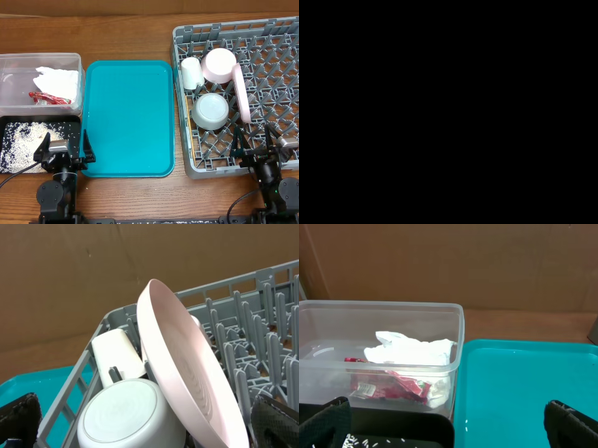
Find the distance between the pink plate at (191,372) and the camera. Reply in plain English. Somewhere near 0.257 m.
Determine whether the pink plate at (191,372) is positioned to the right of the gripper in the frame. Yes.
